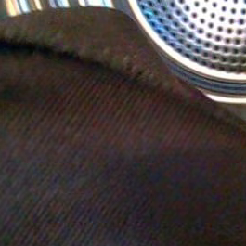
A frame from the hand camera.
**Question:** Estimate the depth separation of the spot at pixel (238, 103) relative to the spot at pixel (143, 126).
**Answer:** Approx. 405 mm

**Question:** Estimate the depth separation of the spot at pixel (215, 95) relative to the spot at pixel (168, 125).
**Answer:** Approx. 422 mm

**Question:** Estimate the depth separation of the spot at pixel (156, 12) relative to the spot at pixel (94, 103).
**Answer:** Approx. 435 mm

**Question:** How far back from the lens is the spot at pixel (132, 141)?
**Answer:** Approx. 65 mm

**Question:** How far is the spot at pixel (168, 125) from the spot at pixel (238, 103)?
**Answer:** Approx. 429 mm

